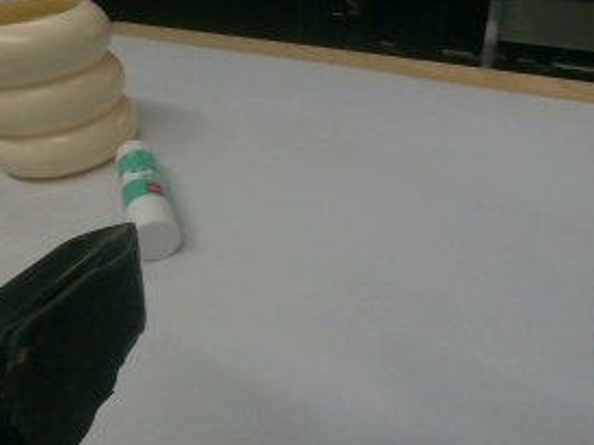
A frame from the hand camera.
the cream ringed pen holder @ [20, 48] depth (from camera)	26 centimeters
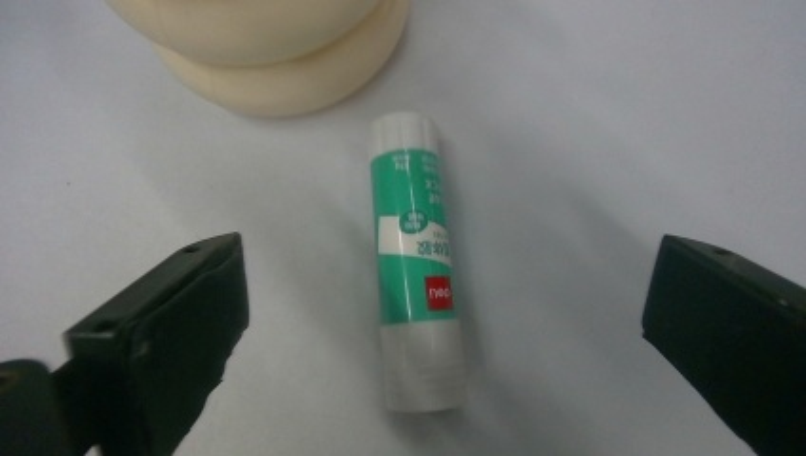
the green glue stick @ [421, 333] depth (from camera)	12 centimeters
